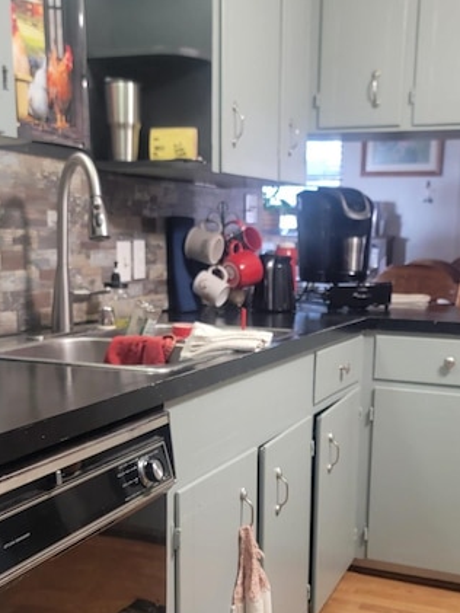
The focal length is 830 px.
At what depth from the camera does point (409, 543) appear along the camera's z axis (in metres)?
2.67

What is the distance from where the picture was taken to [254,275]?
104 inches

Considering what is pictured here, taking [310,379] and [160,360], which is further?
[310,379]

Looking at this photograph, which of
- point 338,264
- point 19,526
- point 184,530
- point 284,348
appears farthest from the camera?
point 338,264

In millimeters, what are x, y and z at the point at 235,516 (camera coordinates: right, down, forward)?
(10, 449, 1733)

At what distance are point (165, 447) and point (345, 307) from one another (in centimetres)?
144

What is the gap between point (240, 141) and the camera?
2487 mm

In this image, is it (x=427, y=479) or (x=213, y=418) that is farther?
(x=427, y=479)

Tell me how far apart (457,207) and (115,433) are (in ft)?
18.7

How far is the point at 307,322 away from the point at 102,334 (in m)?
0.65

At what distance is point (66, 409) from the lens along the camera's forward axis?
1152 mm

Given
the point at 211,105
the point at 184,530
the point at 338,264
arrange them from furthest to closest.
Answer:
the point at 338,264
the point at 211,105
the point at 184,530

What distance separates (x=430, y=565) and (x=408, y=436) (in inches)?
17.6

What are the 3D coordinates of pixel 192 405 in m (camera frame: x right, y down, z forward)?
(-0.07, 0.19, 1.54)

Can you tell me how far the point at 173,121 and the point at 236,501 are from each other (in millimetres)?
1147

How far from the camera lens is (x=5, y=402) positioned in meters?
1.21

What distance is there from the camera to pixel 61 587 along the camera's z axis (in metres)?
1.13

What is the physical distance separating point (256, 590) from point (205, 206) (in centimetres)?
155

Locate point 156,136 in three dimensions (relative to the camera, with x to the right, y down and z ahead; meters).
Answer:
(-0.20, -0.46, 2.35)

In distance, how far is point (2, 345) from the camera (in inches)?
73.8

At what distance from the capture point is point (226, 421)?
1.68 metres

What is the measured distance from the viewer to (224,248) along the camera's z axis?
106 inches

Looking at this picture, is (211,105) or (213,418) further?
(211,105)
